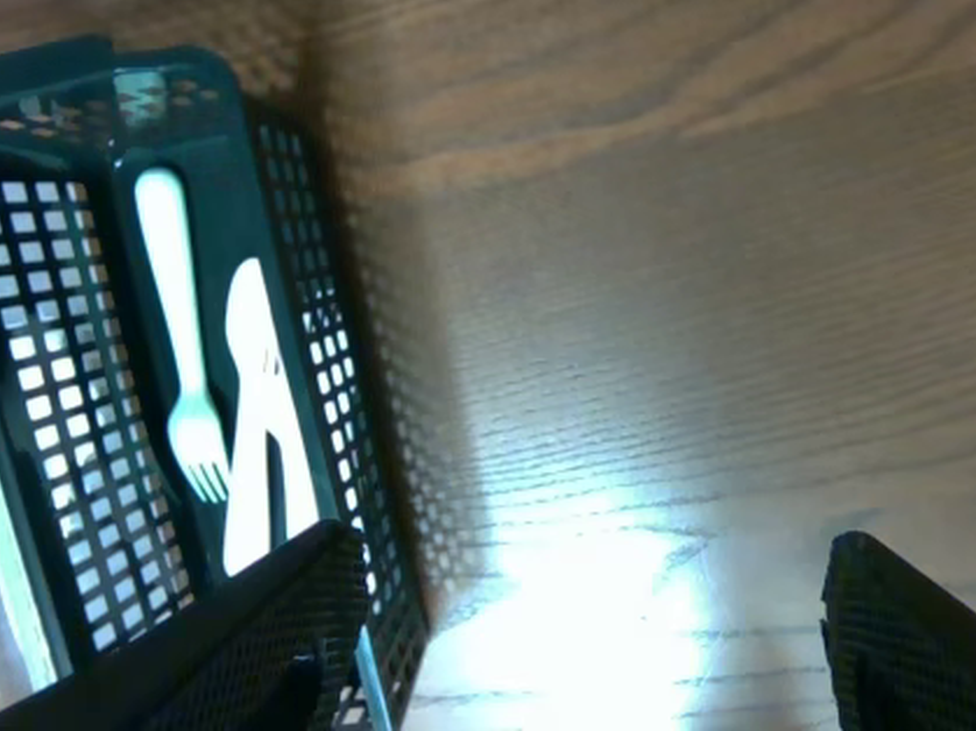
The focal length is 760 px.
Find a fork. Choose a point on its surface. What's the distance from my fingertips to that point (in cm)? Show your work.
Where the fingertips would meet: at (587, 586), depth ≈ 9.5 cm
Fork: at (194, 431), depth ≈ 34.8 cm
Forward = object depth − fingertip depth = 34.8 − 9.5 = 25.3 cm
Right of the fingertips ≈ -18.2 cm
Down from the fingertips ≈ 2.2 cm
Distance = √(forward² + right² + down²) = √(25.3² + (-18.2)² + 2.2²) = 31.2 cm
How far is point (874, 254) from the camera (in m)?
0.325
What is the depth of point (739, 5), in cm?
31.6
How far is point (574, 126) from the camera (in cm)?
32.9
